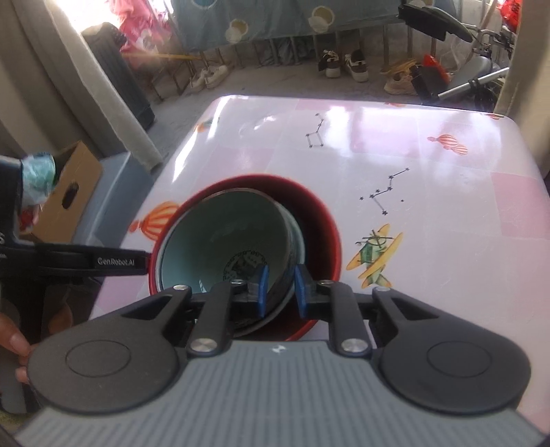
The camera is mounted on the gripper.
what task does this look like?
Stacking or unstacking bowls
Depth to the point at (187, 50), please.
170 centimetres
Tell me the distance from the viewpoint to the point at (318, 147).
32 centimetres
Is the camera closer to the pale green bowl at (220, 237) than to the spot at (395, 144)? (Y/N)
Y
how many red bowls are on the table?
One
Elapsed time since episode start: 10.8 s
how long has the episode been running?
The episode has been running for 10.8 s.
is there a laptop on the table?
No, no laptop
